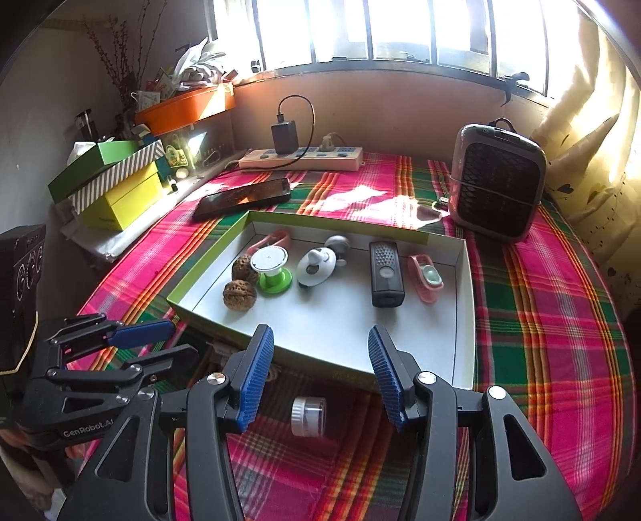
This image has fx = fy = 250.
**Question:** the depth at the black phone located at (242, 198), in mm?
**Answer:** 357 mm

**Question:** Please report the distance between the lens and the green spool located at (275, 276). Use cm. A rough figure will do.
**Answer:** 22 cm

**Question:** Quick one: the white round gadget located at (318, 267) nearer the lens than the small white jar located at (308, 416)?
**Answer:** no

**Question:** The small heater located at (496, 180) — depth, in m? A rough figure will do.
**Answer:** 0.21 m

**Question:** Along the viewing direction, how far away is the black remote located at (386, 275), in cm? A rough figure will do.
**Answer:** 20 cm

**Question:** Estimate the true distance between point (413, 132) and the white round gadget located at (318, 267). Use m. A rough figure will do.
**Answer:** 0.44 m

